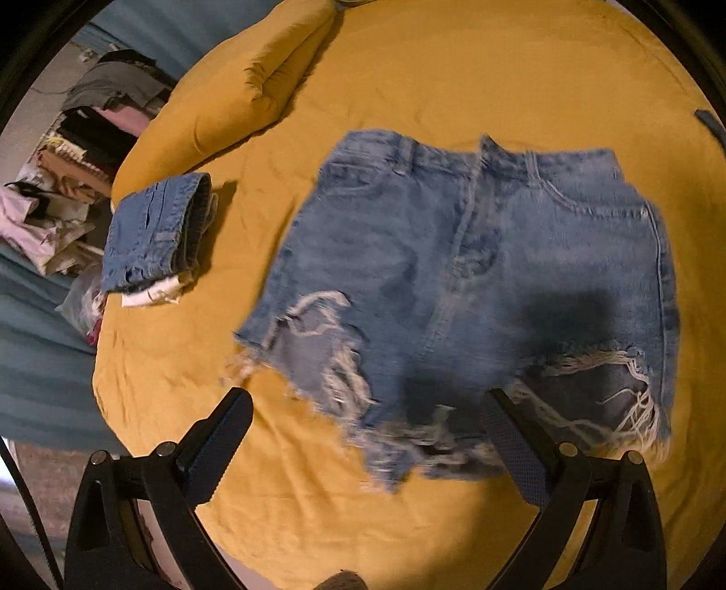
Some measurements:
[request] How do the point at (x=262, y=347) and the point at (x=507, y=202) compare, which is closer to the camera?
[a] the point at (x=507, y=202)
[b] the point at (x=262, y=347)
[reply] [a]
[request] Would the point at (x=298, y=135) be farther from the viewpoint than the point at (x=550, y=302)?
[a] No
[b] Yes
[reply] [b]
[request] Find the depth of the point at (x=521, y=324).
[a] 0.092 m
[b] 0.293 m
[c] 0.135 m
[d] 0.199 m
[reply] [d]
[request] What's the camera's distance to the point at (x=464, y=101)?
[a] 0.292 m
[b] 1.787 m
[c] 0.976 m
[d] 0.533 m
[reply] [a]
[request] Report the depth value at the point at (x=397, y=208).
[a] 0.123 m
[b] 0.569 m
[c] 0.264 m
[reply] [c]
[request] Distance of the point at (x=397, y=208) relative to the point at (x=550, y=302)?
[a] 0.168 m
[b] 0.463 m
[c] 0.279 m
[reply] [a]
